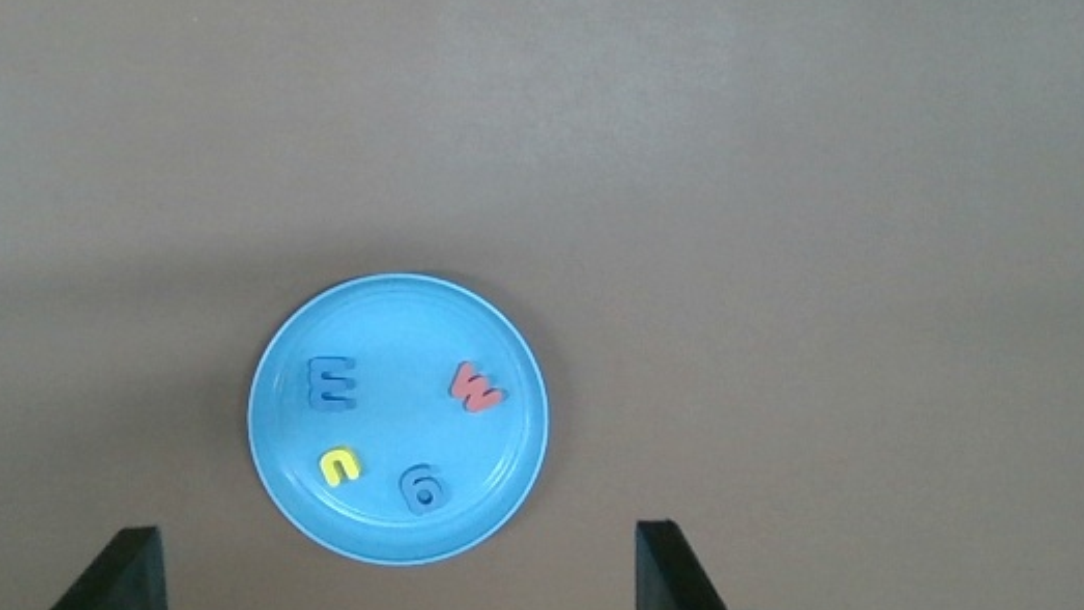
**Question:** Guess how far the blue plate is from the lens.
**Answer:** 0.546 m.

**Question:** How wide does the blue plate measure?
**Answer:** 0.197 m.

